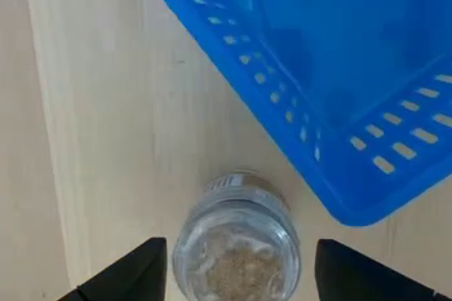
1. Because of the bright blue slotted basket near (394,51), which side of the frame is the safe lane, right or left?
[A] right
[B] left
B
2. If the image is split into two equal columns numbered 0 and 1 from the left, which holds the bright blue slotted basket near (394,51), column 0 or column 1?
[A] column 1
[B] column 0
A
